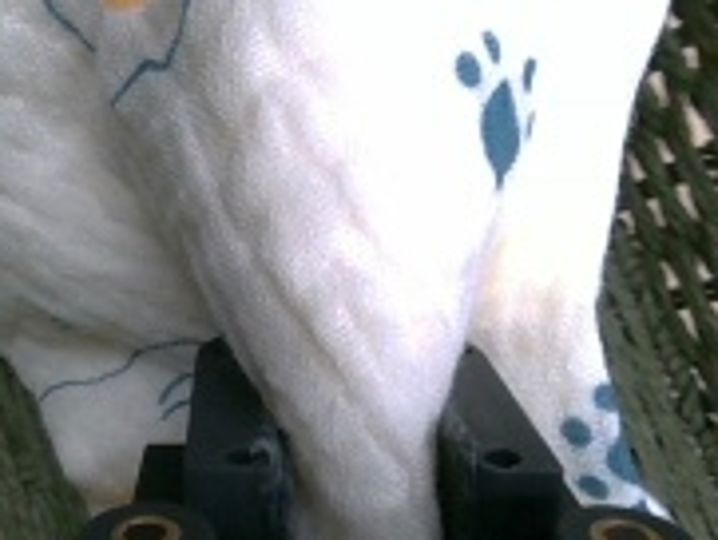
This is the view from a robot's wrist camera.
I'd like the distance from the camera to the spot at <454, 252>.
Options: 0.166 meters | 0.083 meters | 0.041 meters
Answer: 0.083 meters
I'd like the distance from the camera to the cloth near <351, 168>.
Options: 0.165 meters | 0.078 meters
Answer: 0.078 meters
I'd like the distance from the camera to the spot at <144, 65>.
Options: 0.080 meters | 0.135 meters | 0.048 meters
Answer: 0.080 meters
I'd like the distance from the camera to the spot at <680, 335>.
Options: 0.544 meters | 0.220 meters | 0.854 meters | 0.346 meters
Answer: 0.220 meters
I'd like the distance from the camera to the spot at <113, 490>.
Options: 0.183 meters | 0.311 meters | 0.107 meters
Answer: 0.107 meters
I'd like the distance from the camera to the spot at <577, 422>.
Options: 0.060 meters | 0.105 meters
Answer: 0.105 meters
